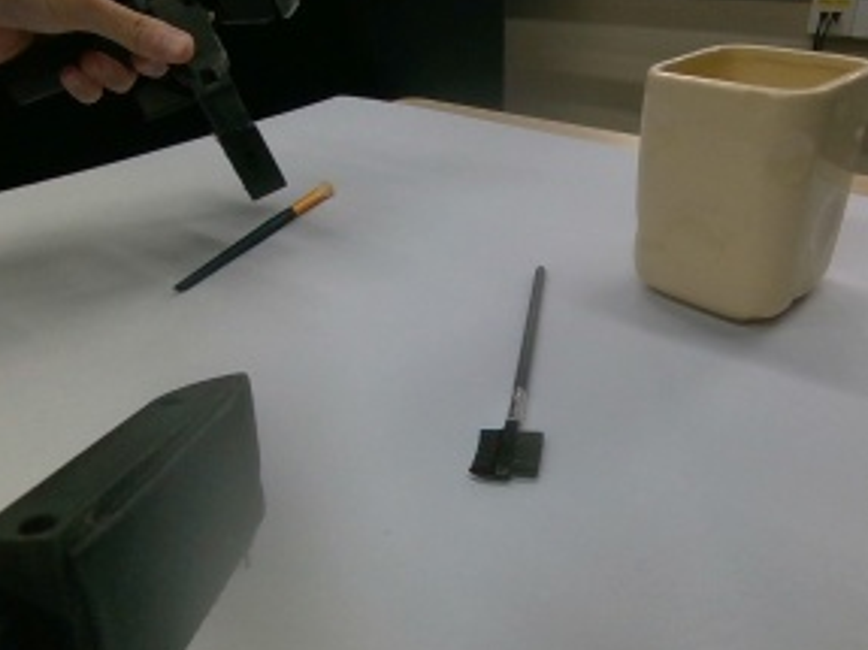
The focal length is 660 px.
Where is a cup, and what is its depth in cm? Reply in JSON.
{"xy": [751, 107], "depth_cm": 26.1}
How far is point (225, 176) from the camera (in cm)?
53.0
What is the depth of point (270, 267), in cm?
39.1
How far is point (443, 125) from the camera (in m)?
0.622
